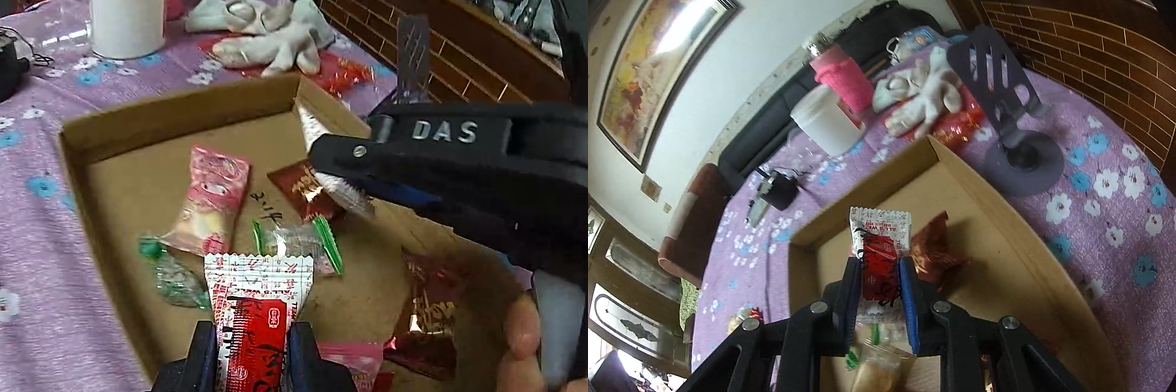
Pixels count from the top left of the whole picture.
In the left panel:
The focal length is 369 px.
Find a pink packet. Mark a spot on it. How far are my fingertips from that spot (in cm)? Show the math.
Where the fingertips would meet: pixel (249, 332), depth ≈ 13.1 cm
Pink packet: pixel (211, 199), depth ≈ 21.3 cm
Ahead = object depth - fingertip depth = 21.3 - 13.1 = 8.2 cm
Right of the fingertips ≈ -2.3 cm
Down from the fingertips ≈ -5.6 cm
Total distance = √(ahead² + right² + down²) = √(8.2² + (-2.3)² + (-5.6)²) = 10.2 cm
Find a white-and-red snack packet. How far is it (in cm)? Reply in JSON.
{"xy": [256, 284], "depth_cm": 12.2}
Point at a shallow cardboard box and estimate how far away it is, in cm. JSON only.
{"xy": [171, 103], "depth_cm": 25.1}
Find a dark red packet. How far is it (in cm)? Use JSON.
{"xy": [301, 184], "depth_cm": 23.0}
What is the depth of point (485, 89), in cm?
70.4
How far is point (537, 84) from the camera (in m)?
0.583
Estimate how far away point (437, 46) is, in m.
0.772
